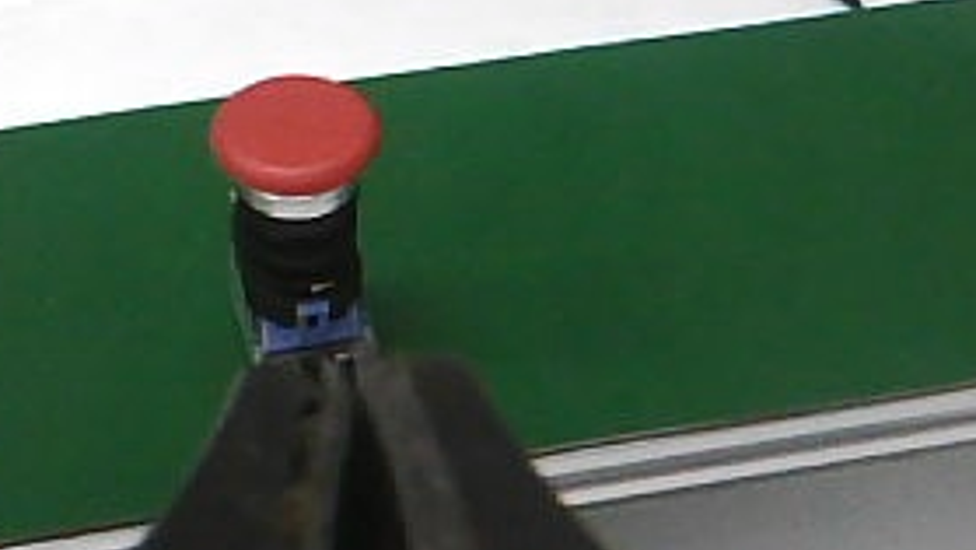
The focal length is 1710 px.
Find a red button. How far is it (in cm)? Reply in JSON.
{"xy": [295, 138], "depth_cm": 38.1}
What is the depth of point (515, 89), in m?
0.51
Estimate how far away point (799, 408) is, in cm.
41.4
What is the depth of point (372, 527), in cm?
10.9
